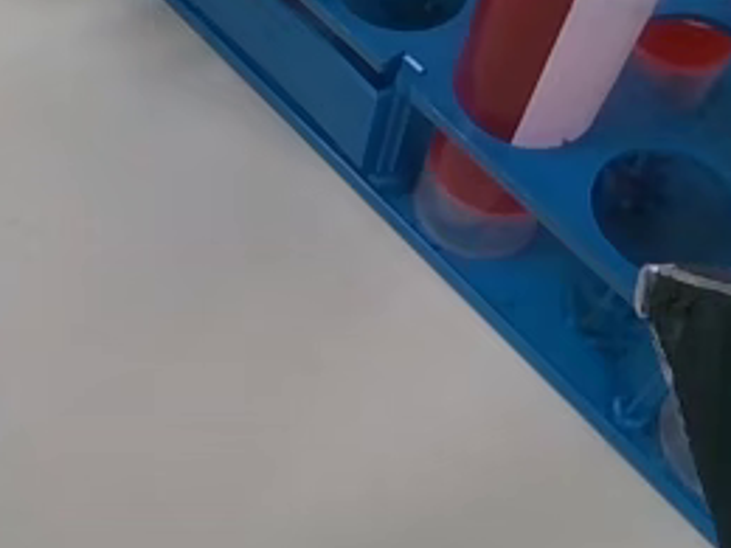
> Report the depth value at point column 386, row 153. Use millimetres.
Estimated at 244 mm.
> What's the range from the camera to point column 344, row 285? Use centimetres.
Estimated at 24.4 cm.
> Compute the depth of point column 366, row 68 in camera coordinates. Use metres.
I'd say 0.229 m.
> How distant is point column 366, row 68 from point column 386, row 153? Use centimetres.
It's about 2.2 cm.
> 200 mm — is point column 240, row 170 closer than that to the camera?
no
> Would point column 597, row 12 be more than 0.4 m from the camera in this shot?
no
